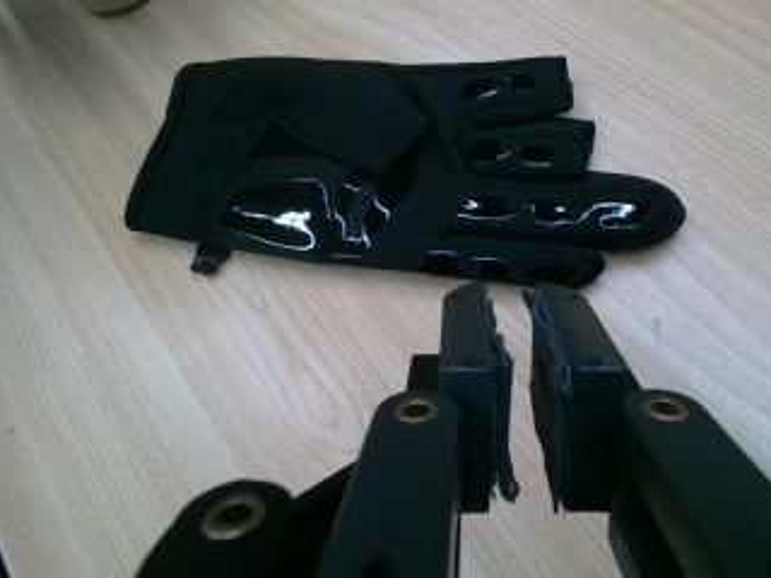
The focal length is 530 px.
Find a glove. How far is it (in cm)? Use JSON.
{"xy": [377, 164], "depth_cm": 20.6}
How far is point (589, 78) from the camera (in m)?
0.224
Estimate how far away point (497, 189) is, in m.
0.198
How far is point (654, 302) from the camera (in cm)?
18.4
